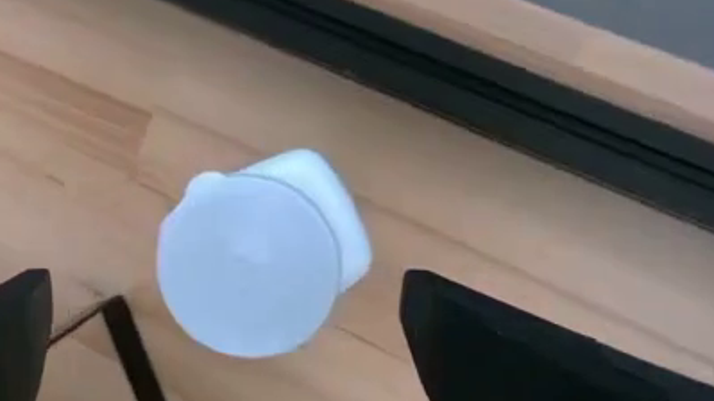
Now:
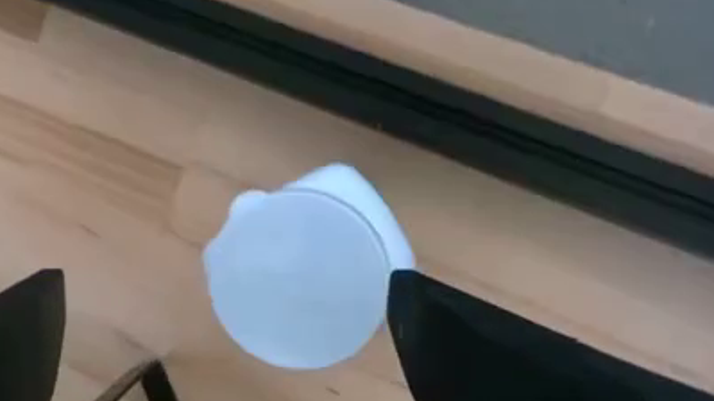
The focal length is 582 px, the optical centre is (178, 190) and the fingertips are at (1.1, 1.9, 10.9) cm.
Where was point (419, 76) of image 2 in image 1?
[396, 22]
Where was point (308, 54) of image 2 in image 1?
[290, 0]
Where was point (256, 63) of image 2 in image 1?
[232, 7]
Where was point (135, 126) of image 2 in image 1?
[101, 70]
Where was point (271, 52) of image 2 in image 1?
out of view
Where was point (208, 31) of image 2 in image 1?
out of view
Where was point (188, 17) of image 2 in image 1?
out of view
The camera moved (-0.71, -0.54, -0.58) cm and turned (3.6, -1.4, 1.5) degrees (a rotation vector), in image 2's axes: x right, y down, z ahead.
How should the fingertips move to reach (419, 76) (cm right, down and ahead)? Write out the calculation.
In image 1: (396, 22)
Lens distortion: small
Without the rotation = (396, 22) rotated by (-3.6, 1.4, -1.5) degrees = (405, 54)
Disparity in y = 54 − 76 = -22 px
Pixels from centre = 54 − 190 = -136 px
Depth = (focal length × move down − pixels from centre × move ahead) ÷ disparity = (582 × (-0.54) − (-136) × (-0.58)) ÷ (-22) = (-314.28 − 78.88) ÷ (-22) = -393.16 ÷ (-22) = 17.9 cm
Right of the camera = (x − centre x) × depth ÷ focal length = (419 − 178) × 17.9 ÷ 582 = 7.4 cm
Down from the camera = (y − centre y) × depth ÷ focal length = (76 − 190) × 17.9 ÷ 582 = -3.5 cm
From the fingertips = (right, down, depth) − fingertips = (7.4, -3.5, 17.9) − (1.1, 1.9, 10.9) = (6.3, -5.4, 7.0) cm
If I closed now, would that point be between the fingertips? no
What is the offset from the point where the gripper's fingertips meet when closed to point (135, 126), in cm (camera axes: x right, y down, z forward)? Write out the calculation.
In image 1: (101, 70)
Lens distortion: small
Without the rotation = (101, 70) rotated by (-3.6, 1.4, -1.5) degrees = (114, 110)
Disparity in x = 114 − 135 = -21 px
Pixels from centre = 114 − 178 = -64 px
Depth = (focal length × move right − pixels from centre × move ahead) ÷ disparity = (582 × (-0.71) − (-64) × (-0.58)) ÷ (-21) = (-413.22 − 37.12) ÷ (-21) = -450.34 ÷ (-21) = 21.4 cm
Right of the camera = (x − centre x) × depth ÷ focal length = (135 − 178) × 21.4 ÷ 582 = -1.6 cm
Down from the camera = (y − centre y) × depth ÷ focal length = (126 − 190) × 21.4 ÷ 582 = -2.4 cm
From the fingertips = (right, down, depth) − fingertips = (-1.6, -2.4, 21.4) − (1.1, 1.9, 10.9) = (-2.7, -4.3, 10.5) cm
If I closed now, would that point be between the fingertips? no
